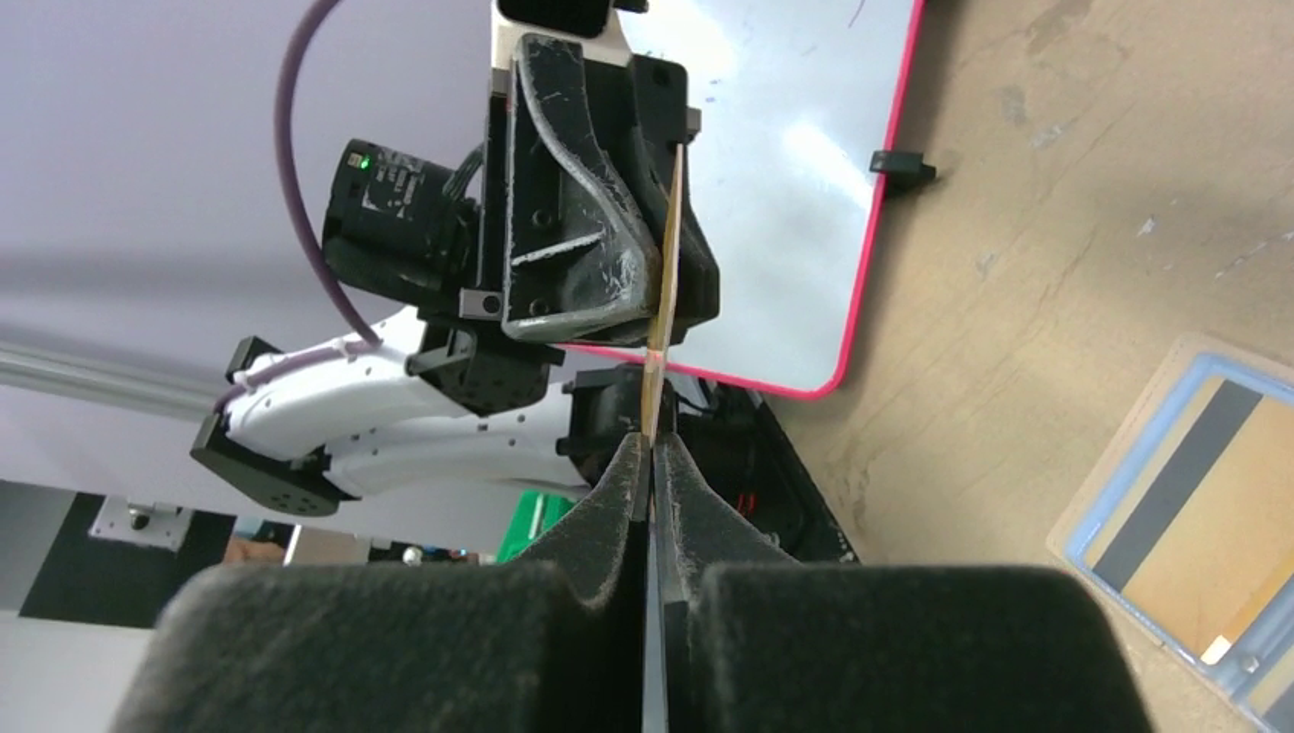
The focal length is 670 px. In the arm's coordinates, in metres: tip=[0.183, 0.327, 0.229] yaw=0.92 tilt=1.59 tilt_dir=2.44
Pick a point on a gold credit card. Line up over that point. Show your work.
Gold credit card: pixel (663, 324)
Spot straight below the gripper: (1246, 603)
Gap right in the image ≈ 0.010 m (measured in the arm's xy plane; from this camera angle, the point appears left of the landing spot)
Gap up in the image ≈ 0.028 m
Image right, in the arm's axes = (cos(yaw), sin(yaw)) = (cos(0.92), sin(0.92)) = (0.606, 0.796)
Image up, in the arm's axes = (-sin(yaw), cos(yaw)) = (-0.796, 0.606)
Move = gap right × image right + gap up × image up = 0.010 × (0.606, 0.796) + 0.028 × (-0.796, 0.606) = (-0.016, 0.025) m
Goal = tip + move = (0.183, 0.327) + (-0.016, 0.025) = (0.167, 0.352) m
Distance to move = √((-0.016)² + 0.025²) = 0.030 m
Lined up before the move (within 0.02 m)? 0.030 ≥ 0.02, so no
